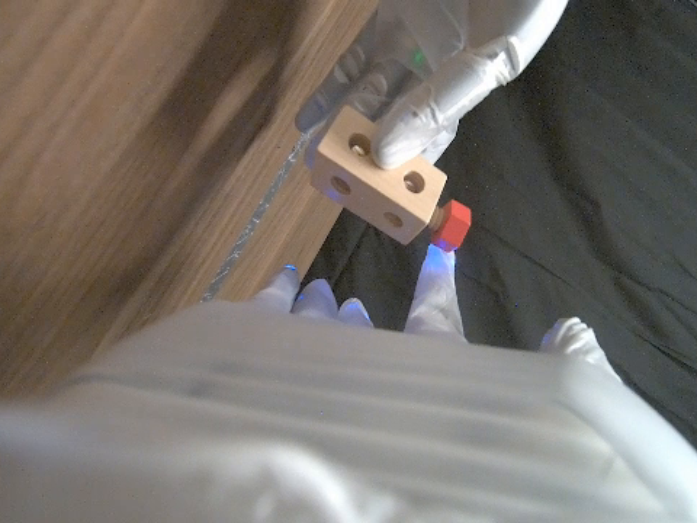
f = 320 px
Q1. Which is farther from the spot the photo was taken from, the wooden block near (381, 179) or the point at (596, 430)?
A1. wooden block near (381, 179)

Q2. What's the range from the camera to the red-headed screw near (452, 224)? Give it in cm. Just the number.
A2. 14.4

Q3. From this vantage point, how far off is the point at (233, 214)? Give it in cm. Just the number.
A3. 29.0

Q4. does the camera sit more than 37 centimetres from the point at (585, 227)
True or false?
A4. true

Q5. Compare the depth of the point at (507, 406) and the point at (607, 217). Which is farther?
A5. point at (607, 217)

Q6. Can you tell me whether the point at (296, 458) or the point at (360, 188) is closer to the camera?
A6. point at (296, 458)

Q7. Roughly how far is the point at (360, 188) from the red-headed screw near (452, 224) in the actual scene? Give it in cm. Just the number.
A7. 4.8

